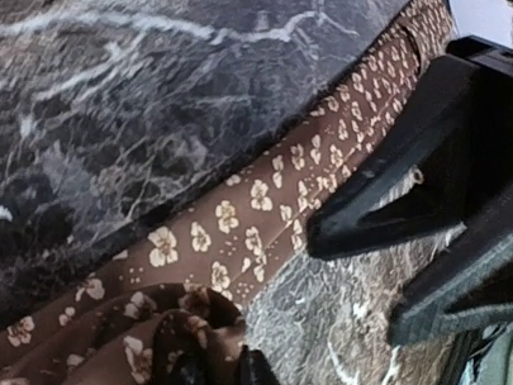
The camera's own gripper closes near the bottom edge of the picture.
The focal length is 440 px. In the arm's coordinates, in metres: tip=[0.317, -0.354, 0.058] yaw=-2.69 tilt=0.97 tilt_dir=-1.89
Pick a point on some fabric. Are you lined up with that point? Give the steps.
Fabric: at (75, 370)
Where the gripper would land, going straight down: (122, 338)
Error right in the picture ~ -0.032 m
Error up in the picture ~ 0.003 m
Picture right, in the arm's axes = (cos(yaw), sin(yaw)) = (cos(-2.69), sin(-2.69)) = (-0.900, -0.436)
Picture up, in the arm's axes = (-sin(yaw), cos(yaw)) = (0.436, -0.900)
Move = error right * picture right + error up * picture up = -0.032 * (-0.900, -0.436) + 0.003 * (0.436, -0.900) = (0.030, 0.011) m
New position = tip + move = (0.317, -0.354) + (0.030, 0.011) = (0.347, -0.343) m
Distance to move = sqrt(0.030**2 + 0.011**2) = 0.032 m
Lined up (within 0.02 m)? 0.032 >= 0.02, so no
